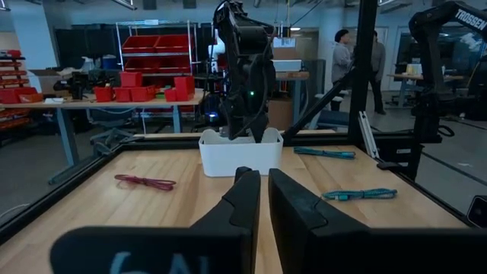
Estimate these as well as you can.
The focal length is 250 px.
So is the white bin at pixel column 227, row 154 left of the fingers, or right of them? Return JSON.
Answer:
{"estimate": "left"}
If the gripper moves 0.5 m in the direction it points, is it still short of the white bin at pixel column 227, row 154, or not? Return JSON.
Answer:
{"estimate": false}
